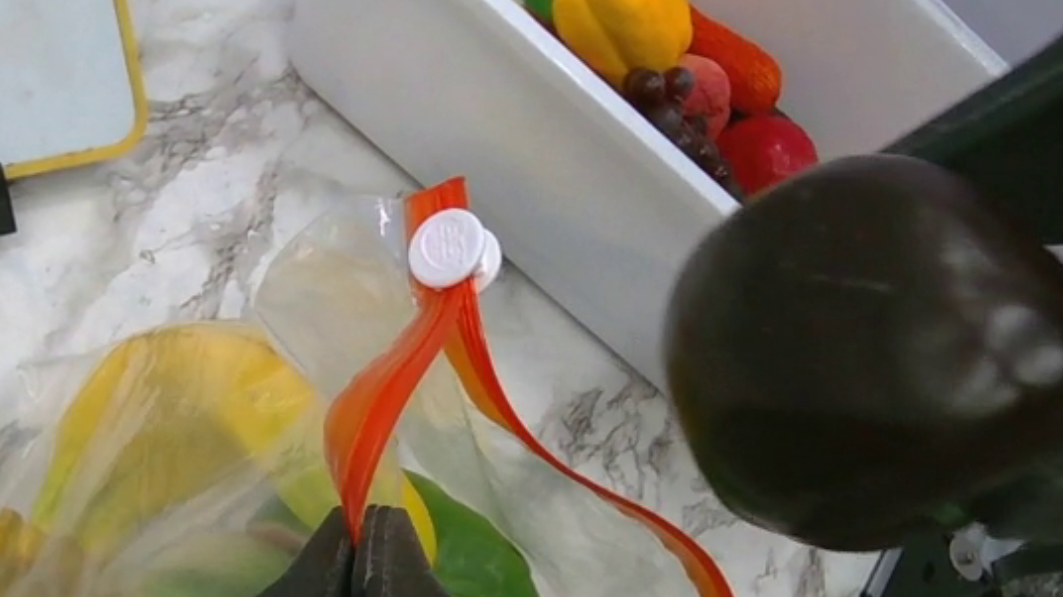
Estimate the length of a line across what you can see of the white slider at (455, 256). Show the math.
True size ≈ 1.4 cm
Edges: (454, 285), (457, 210)
Size in pixels = √((457 − 454)² + (285 − 210)²) = 75 px
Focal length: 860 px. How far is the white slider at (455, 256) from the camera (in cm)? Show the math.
Distance = focal length × true size ÷ size in pixels = 860 × 1.4 ÷ 75 = 16.1 cm
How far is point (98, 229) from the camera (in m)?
0.416
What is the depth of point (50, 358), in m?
0.384
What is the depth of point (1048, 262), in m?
0.112
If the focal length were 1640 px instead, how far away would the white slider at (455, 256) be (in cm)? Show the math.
Distance = focal length × true size ÷ size in pixels = 1640 × 1.4 ÷ 75 = 30.6 cm
